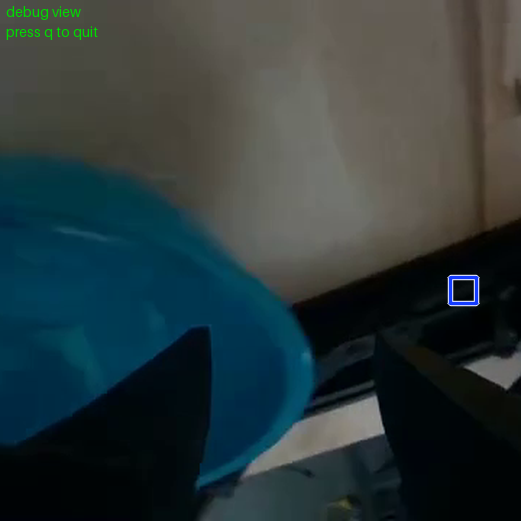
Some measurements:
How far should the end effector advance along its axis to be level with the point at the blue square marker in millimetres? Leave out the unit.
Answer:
91
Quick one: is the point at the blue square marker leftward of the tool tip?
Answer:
nope
